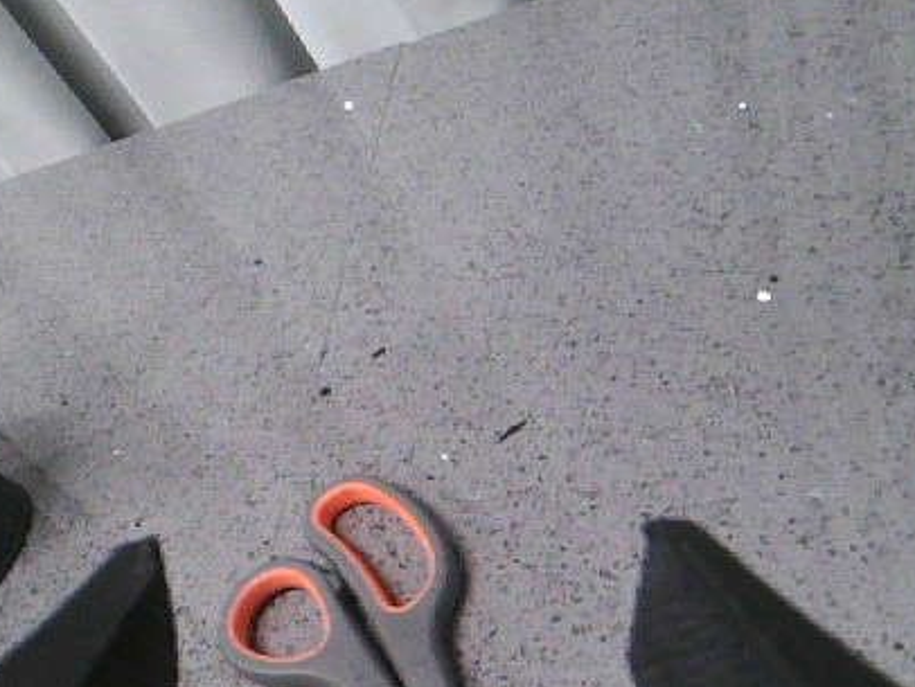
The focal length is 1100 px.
With depth held fixed, what translation aligns the gripper with the scissors?
left 6mm, down 141mm

How far in front of the tool tip does the scissors sit along the gripper's axis, ignoring sideways offset?
174mm

